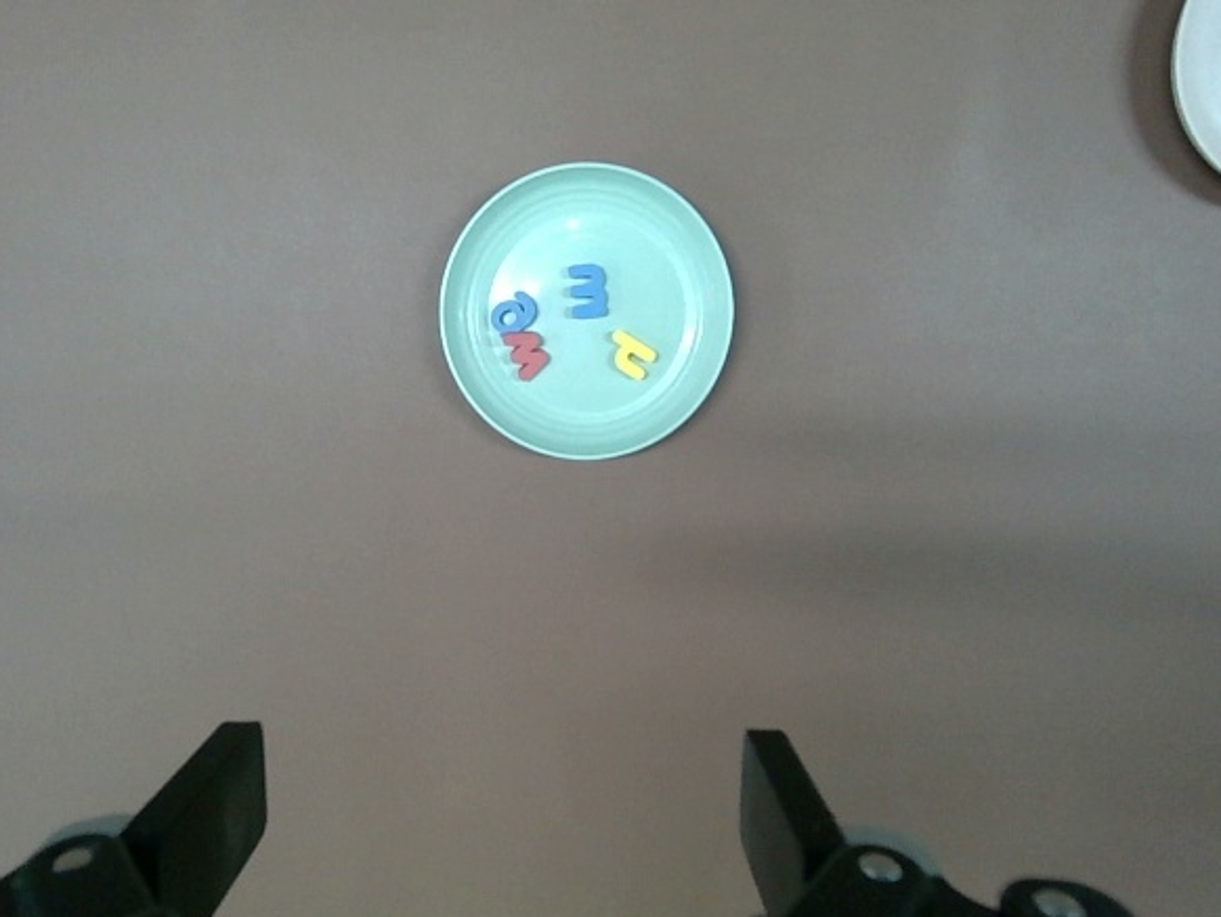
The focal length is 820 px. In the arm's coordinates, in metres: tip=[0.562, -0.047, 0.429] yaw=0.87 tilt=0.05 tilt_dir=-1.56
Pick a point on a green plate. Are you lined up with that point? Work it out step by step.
Green plate: at (588, 265)
Spot straight below the gripper: (566, 474)
Gap right in the image ~ 0.018 m
Gap up in the image ~ 0.149 m
Image right, in the arm's axes = (cos(yaw), sin(yaw)) = (cos(0.87), sin(0.87)) = (0.645, 0.764)
Image up, in the arm's axes = (-sin(yaw), cos(yaw)) = (-0.764, 0.645)
Move = gap right * image right + gap up * image up = 0.018 * (0.645, 0.764) + 0.149 * (-0.764, 0.645) = (-0.102, 0.110) m
New position = tip + move = (0.562, -0.047) + (-0.102, 0.110) = (0.460, 0.063) m
Length of the move = sqrt((-0.102)**2 + 0.110**2) = 0.150 m
Lined up (within 0.02 m)? 0.150 >= 0.02, so no
